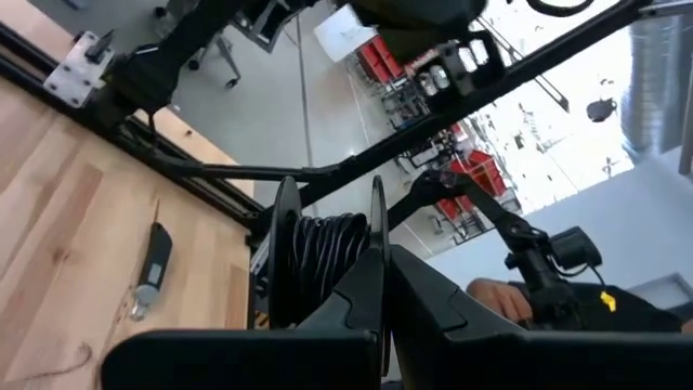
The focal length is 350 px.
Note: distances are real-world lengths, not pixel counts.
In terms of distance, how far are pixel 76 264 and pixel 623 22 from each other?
0.874m

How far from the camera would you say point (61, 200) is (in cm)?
47.4

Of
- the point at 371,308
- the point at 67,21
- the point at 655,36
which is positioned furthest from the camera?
the point at 655,36

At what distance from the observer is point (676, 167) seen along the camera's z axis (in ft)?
9.508

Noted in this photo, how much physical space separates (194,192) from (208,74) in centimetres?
227.6

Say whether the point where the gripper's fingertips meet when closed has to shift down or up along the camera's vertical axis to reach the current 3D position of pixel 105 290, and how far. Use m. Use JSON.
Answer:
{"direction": "down", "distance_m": 0.107}

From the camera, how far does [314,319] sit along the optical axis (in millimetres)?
62

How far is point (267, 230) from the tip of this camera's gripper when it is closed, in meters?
0.729

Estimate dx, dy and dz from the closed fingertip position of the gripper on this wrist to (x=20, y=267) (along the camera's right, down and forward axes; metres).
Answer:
(-0.391, 0.061, 0.292)

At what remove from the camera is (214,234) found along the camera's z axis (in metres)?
0.700

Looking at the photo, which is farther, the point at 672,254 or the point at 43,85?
the point at 672,254

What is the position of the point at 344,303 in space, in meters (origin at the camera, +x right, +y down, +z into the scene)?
(-0.001, 0.020, 0.067)

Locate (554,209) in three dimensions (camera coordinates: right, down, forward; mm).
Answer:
(1949, 111, 3288)

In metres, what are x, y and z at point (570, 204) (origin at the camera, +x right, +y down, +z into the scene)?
(2.060, 0.059, 3.233)

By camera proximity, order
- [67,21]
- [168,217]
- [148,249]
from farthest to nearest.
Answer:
[67,21], [168,217], [148,249]

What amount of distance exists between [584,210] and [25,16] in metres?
3.696

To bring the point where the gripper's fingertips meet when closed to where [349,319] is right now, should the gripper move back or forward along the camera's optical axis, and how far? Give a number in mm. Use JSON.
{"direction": "back", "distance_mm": 48}

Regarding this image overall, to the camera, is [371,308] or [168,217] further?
[168,217]

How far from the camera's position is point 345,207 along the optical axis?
3.747 m

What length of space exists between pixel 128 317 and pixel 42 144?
0.892ft

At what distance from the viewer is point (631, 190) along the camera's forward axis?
2.998 meters

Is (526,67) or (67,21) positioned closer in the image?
(526,67)

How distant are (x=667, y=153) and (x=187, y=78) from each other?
3949 mm

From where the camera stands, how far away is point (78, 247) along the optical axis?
1.529 ft

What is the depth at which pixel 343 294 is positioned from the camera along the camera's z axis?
71 mm

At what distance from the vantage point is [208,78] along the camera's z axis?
2616mm

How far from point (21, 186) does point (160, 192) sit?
8.04 inches
